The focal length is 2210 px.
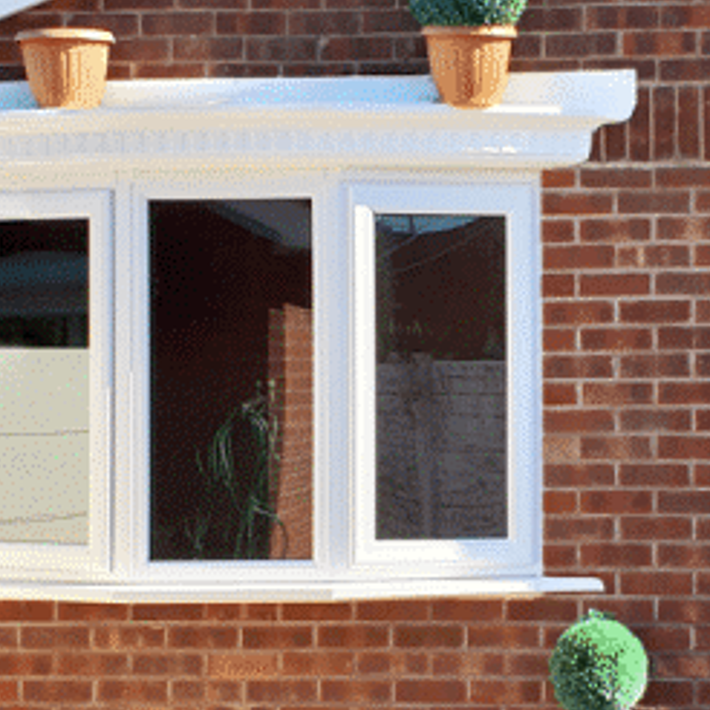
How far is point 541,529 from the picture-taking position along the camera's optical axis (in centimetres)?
676

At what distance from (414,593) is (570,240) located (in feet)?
3.83

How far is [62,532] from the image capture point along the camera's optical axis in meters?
6.98

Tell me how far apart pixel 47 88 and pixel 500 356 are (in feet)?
5.26

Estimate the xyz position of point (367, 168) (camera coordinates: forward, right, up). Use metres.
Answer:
(6.75, 0.04, 0.57)

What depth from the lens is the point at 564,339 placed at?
22.2ft

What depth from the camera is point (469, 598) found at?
679 cm

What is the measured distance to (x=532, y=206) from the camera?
22.3 ft

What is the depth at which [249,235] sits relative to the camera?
686 cm

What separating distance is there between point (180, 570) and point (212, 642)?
25 centimetres

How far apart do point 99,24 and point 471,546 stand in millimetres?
2015

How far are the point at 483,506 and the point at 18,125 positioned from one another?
1836mm

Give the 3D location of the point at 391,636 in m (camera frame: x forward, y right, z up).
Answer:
(6.83, 0.11, -0.86)

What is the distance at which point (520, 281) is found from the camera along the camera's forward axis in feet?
22.2

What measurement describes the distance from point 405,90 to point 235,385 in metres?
1.05

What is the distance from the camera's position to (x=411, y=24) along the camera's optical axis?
6.90m

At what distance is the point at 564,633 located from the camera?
21.6 feet

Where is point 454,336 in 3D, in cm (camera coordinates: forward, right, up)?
(682, 31, 6)
